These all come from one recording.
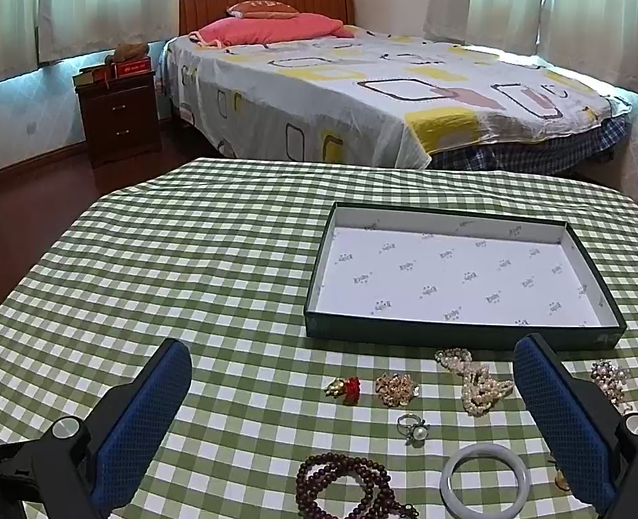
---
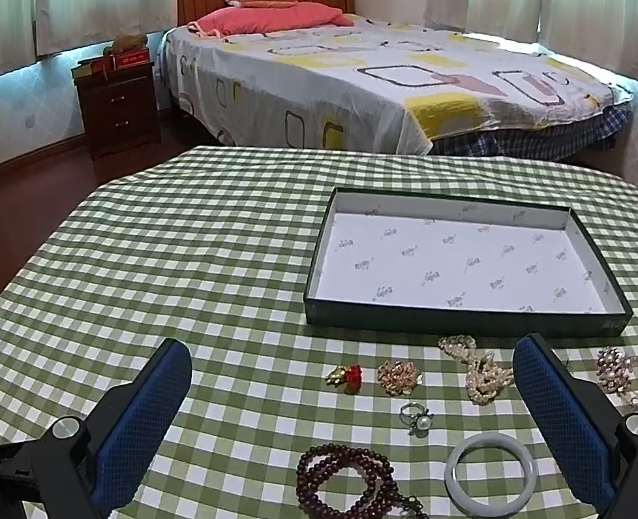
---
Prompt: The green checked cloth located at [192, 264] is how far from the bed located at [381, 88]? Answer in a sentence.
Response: Measured point to point, the bed located at [381, 88] and the green checked cloth located at [192, 264] are 589 millimeters apart.

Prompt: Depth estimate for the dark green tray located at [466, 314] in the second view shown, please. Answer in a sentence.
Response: The dark green tray located at [466, 314] in the second view shown is at a depth of 333 millimeters.

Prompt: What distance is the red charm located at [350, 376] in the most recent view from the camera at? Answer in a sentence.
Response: Seen from the camera, the red charm located at [350, 376] in the most recent view lies at a depth of 310 millimeters.

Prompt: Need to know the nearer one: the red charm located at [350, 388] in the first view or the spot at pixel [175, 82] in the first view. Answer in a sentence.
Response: Of the red charm located at [350, 388] in the first view and the spot at pixel [175, 82] in the first view, the one in front from the camera's view is the red charm located at [350, 388] in the first view.

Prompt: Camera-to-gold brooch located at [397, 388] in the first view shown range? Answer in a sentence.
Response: The range from the camera to the gold brooch located at [397, 388] in the first view shown is 322 millimeters.

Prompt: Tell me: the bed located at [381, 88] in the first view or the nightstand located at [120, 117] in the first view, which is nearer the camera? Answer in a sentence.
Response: Between the bed located at [381, 88] in the first view and the nightstand located at [120, 117] in the first view, the one more in the foreground is the bed.

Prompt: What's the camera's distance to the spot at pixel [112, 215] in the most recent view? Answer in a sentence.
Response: The camera depth at the spot at pixel [112, 215] in the most recent view is 542 millimeters.

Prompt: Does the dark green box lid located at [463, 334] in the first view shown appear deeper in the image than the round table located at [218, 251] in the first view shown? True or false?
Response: False.

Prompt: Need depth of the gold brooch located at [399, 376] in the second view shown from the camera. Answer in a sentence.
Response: In camera coordinates, the gold brooch located at [399, 376] in the second view shown has a depth of 315 millimeters.

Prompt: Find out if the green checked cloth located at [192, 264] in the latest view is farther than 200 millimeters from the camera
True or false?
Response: True.

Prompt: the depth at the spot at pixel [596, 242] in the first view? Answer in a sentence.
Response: The spot at pixel [596, 242] in the first view lies at roughly 502 millimeters from the camera.

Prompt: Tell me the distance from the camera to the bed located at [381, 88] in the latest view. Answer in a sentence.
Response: Relative to the camera, the bed located at [381, 88] in the latest view sits at a depth of 805 millimeters.

